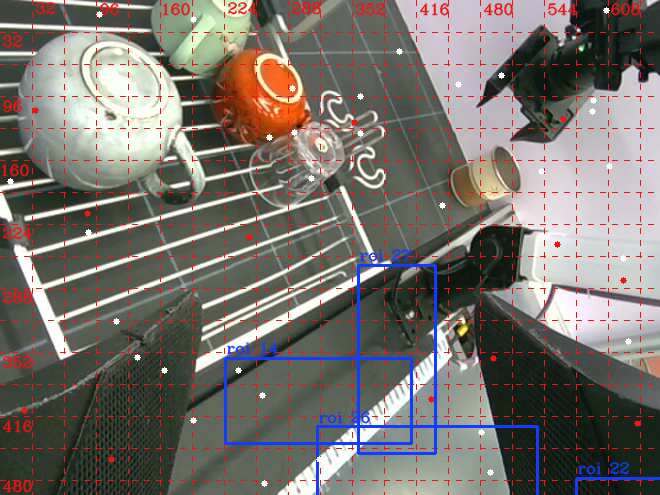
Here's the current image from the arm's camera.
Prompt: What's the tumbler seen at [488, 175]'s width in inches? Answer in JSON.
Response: {"result_in": 2.8}

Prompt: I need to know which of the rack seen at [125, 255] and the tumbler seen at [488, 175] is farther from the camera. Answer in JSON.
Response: {"result": "tumbler"}

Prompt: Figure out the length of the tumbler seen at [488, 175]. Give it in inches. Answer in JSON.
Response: {"result_in": 4.3}

